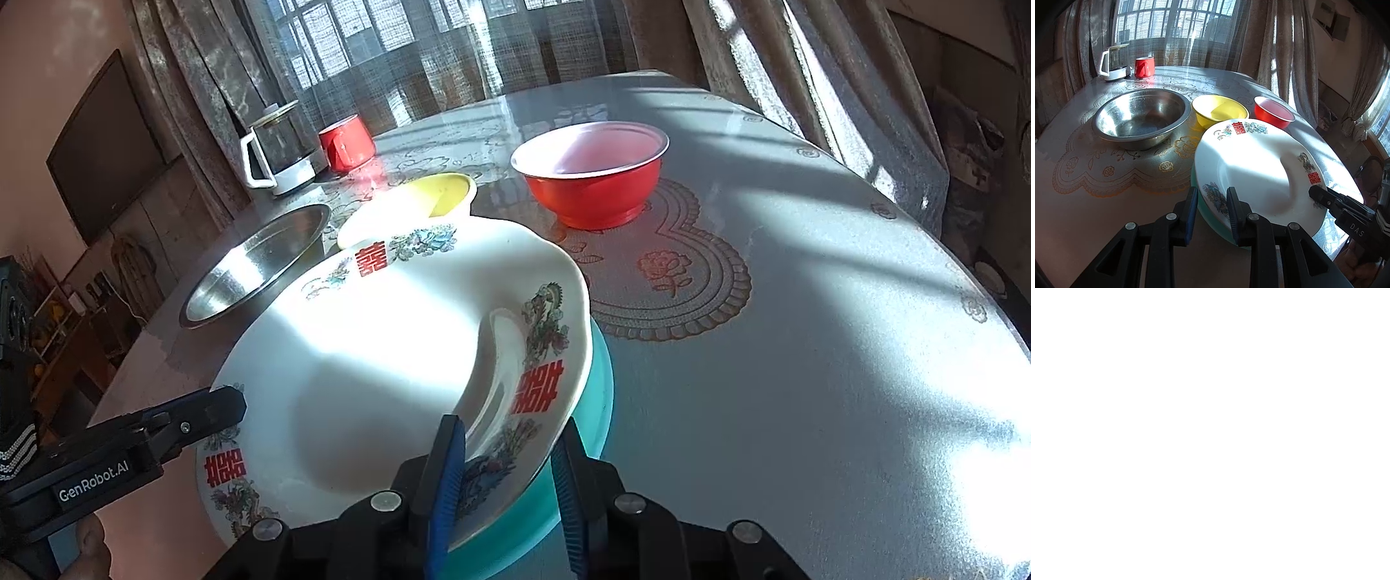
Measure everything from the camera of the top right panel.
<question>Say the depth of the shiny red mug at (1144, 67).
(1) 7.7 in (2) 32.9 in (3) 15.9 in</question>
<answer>(3) 15.9 in</answer>
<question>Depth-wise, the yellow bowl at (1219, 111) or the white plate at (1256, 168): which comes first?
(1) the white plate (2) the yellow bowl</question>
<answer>(1) the white plate</answer>
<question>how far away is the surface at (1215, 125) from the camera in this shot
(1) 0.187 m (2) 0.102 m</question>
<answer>(1) 0.187 m</answer>
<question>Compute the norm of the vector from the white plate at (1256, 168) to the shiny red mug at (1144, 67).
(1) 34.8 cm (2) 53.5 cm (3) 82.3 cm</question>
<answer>(2) 53.5 cm</answer>
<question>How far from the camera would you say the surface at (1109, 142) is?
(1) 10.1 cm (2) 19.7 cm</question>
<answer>(2) 19.7 cm</answer>
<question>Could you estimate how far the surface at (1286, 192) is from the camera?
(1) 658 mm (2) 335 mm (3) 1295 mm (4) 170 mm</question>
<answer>(4) 170 mm</answer>
